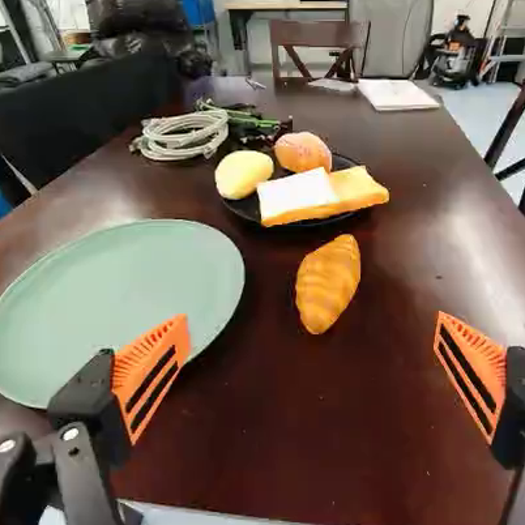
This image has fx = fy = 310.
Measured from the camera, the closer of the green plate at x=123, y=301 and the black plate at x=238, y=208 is the green plate.
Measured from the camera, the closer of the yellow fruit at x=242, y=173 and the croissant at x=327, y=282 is the croissant.
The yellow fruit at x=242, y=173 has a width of 6.7 centimetres.
